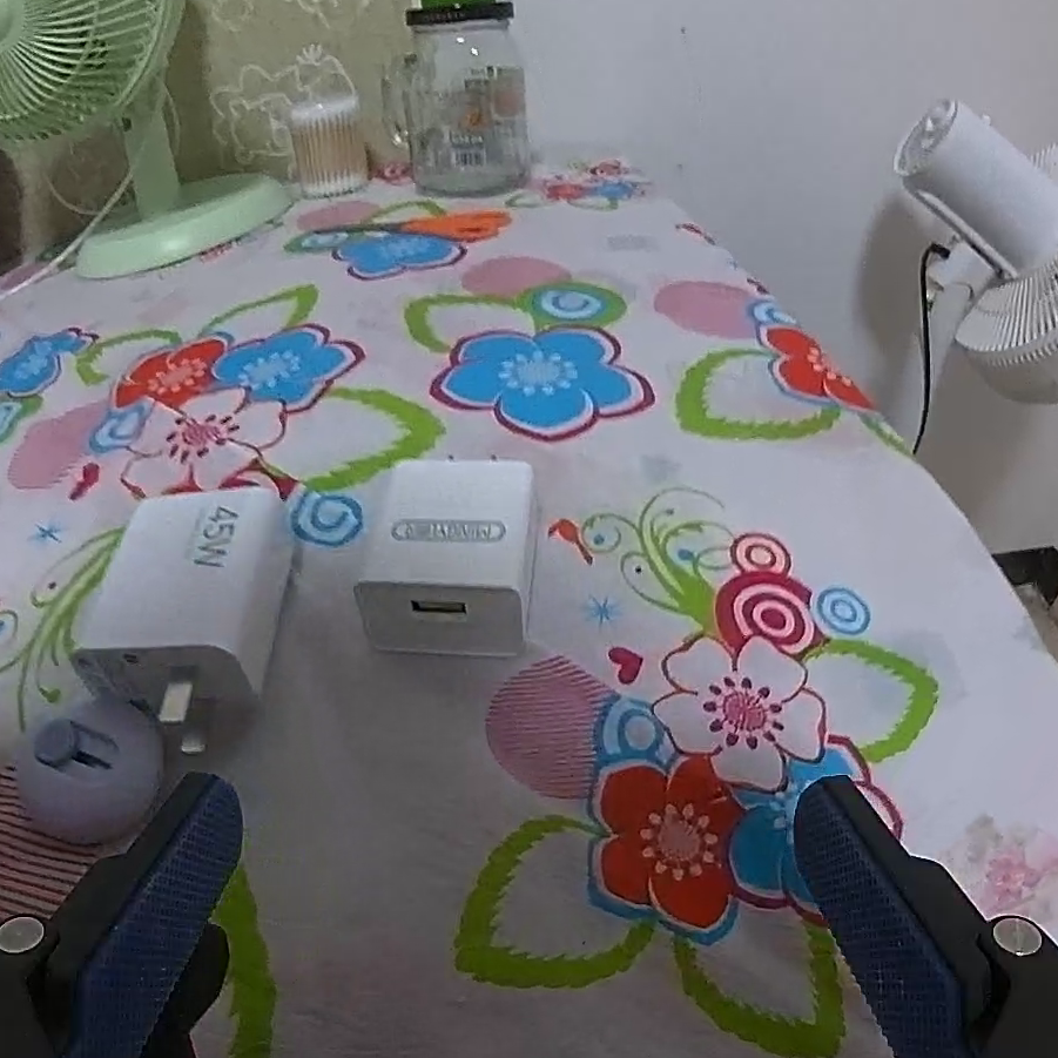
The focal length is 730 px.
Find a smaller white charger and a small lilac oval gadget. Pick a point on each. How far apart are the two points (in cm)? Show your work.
Smaller white charger: pixel (446, 580), depth: about 15.9 cm
Small lilac oval gadget: pixel (87, 766), depth: about 14.3 cm
Gap across the image: about 9.4 cm
Depth gap = 15.9 - 14.3 = 1.6 cm
Distance = sqrt(gap across the image^2 + depth gap^2) = sqrt(9.4^2 + 1.6^2) = 9.5 cm
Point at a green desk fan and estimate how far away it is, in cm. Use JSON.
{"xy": [74, 34], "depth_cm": 26.0}
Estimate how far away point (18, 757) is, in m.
0.144
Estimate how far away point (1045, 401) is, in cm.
48.1
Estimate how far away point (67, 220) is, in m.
0.511
